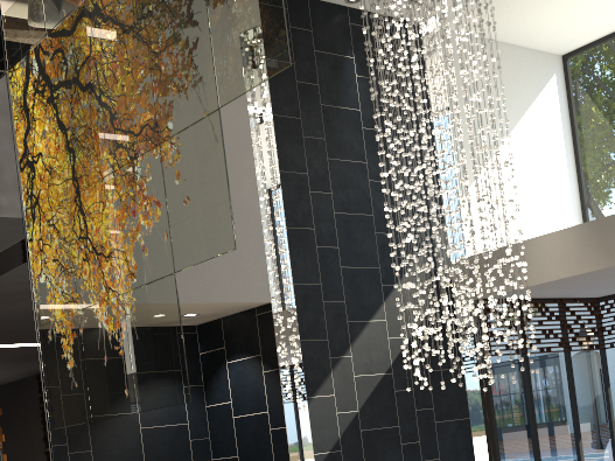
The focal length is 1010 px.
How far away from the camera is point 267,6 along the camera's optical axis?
3958 mm

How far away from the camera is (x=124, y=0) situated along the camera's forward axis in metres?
4.75

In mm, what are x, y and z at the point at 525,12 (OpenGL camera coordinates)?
(2429, 2376, -12191)

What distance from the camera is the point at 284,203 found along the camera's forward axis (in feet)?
33.1

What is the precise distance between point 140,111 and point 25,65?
48.0 inches

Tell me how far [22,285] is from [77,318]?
1.72 meters

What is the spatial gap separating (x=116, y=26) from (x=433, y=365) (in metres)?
6.96

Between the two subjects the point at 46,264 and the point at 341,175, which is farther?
the point at 341,175

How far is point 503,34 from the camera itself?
1274 cm

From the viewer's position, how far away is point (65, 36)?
5.17 metres

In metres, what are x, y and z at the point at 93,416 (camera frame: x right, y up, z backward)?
(-1.07, -0.91, -4.91)

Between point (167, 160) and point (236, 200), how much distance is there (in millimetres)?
5258

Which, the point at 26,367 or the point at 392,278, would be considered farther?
the point at 392,278

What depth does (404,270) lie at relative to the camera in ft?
36.0

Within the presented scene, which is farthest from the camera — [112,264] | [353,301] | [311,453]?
[353,301]

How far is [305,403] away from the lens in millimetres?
9663

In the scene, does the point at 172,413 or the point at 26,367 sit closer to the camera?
the point at 26,367

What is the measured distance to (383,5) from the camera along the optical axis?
10388 mm

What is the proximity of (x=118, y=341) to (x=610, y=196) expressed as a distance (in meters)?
9.57

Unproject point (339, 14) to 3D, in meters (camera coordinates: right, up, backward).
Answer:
(0.31, 2.20, -11.20)

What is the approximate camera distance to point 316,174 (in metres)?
10.5

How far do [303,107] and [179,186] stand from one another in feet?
20.6

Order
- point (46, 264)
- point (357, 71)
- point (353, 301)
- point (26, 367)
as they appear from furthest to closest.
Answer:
point (357, 71), point (353, 301), point (46, 264), point (26, 367)
